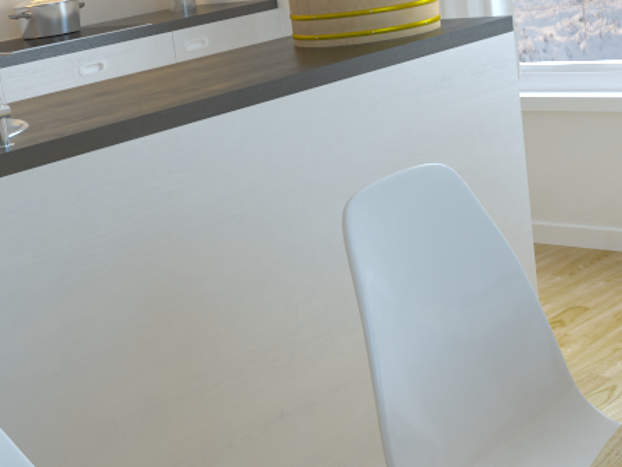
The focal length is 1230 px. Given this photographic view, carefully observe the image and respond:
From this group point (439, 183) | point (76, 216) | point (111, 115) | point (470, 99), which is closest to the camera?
point (439, 183)

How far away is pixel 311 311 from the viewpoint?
8.76 ft

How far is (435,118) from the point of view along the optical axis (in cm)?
294

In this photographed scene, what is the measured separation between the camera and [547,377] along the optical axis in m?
1.88

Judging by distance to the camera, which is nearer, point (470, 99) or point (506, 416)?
point (506, 416)

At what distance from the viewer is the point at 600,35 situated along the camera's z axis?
425 centimetres

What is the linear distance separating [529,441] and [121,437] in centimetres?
83

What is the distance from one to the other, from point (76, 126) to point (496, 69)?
1.27 meters

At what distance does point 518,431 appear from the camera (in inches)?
72.0

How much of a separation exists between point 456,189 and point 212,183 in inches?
28.6

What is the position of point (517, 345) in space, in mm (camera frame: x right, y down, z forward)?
(302, 164, 1856)

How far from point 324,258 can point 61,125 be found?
69 centimetres

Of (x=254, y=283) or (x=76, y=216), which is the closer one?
(x=76, y=216)

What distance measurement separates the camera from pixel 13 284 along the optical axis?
209 centimetres

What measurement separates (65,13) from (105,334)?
105 inches

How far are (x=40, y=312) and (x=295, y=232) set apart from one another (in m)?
0.66

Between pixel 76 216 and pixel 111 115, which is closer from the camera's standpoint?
pixel 76 216

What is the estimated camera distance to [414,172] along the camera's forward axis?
5.81 ft

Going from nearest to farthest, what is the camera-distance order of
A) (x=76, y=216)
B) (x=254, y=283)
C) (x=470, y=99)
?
(x=76, y=216)
(x=254, y=283)
(x=470, y=99)

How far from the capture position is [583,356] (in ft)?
11.3

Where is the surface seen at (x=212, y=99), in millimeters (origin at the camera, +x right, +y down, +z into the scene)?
(-194, -265, 2406)

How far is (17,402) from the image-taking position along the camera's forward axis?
212 cm

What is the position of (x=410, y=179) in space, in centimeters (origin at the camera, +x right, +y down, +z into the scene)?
(14, -8, 176)
